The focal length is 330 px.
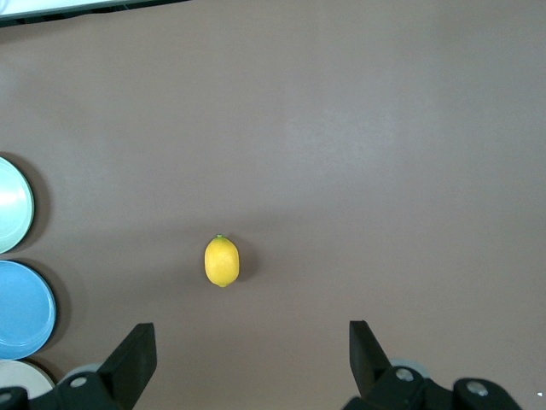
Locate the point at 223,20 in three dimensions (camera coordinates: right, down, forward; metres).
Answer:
(-0.093, -0.332, 0.588)

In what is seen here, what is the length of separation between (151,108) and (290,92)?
258 mm

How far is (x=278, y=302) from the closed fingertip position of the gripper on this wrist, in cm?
48.1

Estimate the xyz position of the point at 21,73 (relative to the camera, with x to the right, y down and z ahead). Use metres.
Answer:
(-0.476, -0.249, 0.614)

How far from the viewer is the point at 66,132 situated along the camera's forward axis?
0.62 metres

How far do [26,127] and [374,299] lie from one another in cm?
73.5

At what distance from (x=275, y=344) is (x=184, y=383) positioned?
0.20 metres

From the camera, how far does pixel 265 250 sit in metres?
0.62

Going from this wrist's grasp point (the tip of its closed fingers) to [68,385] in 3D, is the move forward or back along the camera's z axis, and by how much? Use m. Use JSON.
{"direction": "back", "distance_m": 0.063}

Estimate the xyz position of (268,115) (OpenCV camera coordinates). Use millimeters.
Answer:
(-12, -164, 598)

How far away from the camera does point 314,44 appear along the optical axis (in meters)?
0.58

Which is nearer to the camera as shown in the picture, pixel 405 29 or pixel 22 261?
pixel 405 29

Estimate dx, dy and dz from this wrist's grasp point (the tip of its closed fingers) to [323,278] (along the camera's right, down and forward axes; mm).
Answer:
(102, 74, 456)

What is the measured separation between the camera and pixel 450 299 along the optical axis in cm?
61.0

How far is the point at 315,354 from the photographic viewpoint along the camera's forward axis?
63.3 centimetres

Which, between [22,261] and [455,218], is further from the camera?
[22,261]

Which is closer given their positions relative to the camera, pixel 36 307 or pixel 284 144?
pixel 284 144

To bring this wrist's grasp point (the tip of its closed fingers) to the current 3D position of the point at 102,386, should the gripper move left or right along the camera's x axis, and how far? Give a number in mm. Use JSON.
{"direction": "left", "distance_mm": 43}

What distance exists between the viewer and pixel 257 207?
614mm

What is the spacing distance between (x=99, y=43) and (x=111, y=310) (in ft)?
1.66

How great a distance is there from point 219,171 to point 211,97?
13.4 cm

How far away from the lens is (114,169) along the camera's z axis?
621 mm

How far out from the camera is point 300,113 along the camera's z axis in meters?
0.59

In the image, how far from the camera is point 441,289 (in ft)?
2.00

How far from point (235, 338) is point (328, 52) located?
1.834ft
